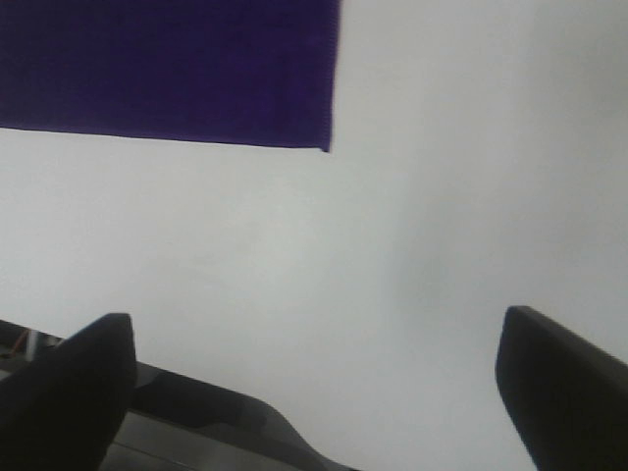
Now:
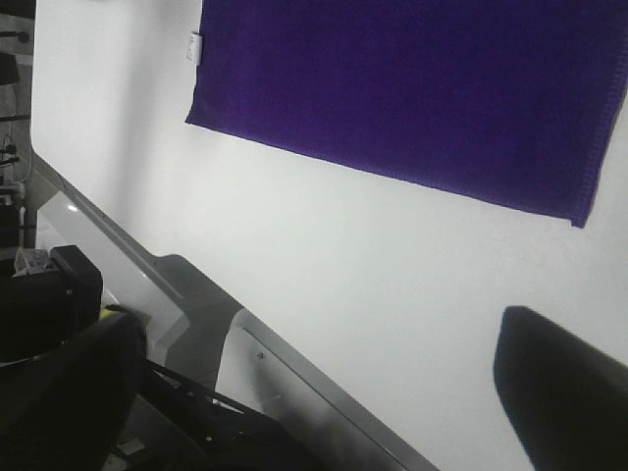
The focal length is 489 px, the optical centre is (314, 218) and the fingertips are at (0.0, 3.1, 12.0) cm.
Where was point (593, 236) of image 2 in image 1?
[339, 157]
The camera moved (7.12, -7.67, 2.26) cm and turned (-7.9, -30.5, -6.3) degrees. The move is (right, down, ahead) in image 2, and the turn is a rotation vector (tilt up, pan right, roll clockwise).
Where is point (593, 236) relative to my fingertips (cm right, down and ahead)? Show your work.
Same point in image 1: (339, 157)
Lens distortion: small
Without the rotation = (339, 157) rotated by (7.9, 30.5, 6.3) degrees = (656, 86)
Parallax in y = 86 − 236 = -150 px
Pixels from centre = 86 − 218 = -132 px
Depth = (focal length × move down − pixels from centre × move ahead) ÷ parallax = (489 × (-7.67) − (-132) × 2.26) ÷ (-150) = (-3750.63 − (-298.32)) ÷ (-150) = -3452.31 ÷ (-150) = 23.0 cm
Right of the camera ≈ 12.9 cm
Down from the camera ≈ 0.8 cm
Offset = (right, down, depth) − fingertips = (12.9, 0.8, 23.0) − (0.0, 3.1, 12.0) = (12.9, -2.3, 11.0) cm
Between the fingers? no
